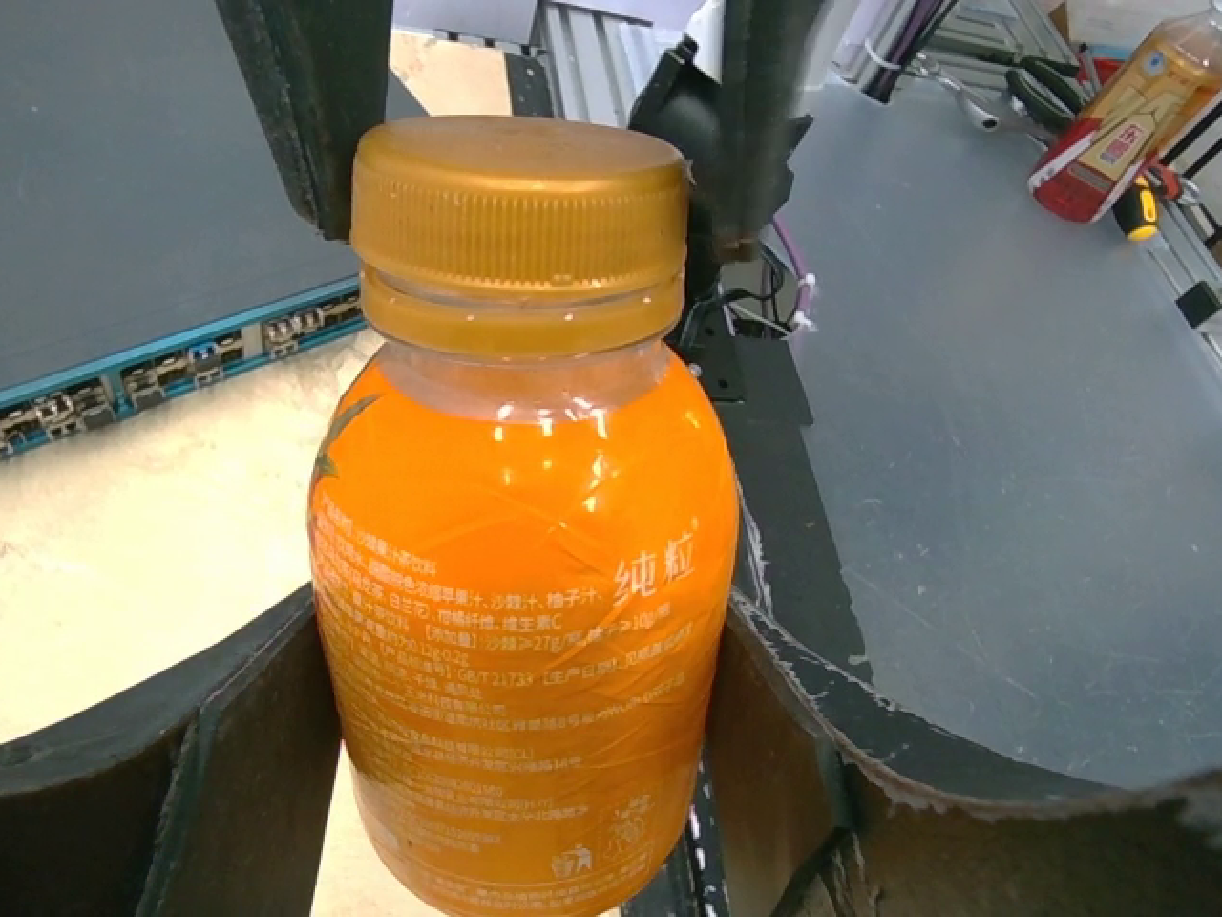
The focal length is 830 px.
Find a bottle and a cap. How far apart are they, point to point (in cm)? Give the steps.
Bottle: pixel (522, 497), depth ≈ 9.5 cm
Cap: pixel (516, 211), depth ≈ 8.3 cm
Gap across the image ≈ 2.9 cm
Depth gap = 9.5 - 8.3 = 1.2 cm
Straight-line distance = √(gap across the image² + depth gap²) = √(2.9² + 1.2²) = 3.1 cm
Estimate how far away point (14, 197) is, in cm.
39.3
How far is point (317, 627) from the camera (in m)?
0.119
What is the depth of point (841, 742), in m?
0.078
